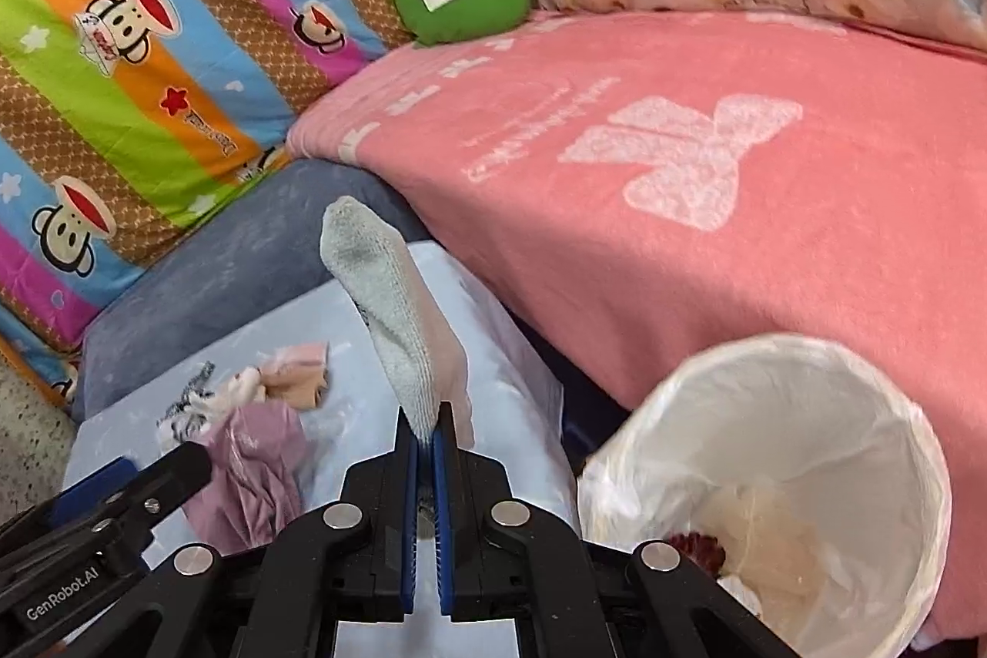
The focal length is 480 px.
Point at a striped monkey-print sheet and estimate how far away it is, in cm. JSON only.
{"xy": [115, 21], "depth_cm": 69.7}
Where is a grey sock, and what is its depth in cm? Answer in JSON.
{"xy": [385, 314], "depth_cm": 12.7}
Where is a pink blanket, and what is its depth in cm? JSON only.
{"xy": [693, 160], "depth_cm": 40.2}
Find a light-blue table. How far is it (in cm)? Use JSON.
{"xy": [500, 360], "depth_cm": 40.4}
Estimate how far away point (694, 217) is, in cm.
35.1
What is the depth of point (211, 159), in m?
0.974
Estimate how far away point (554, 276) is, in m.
0.506
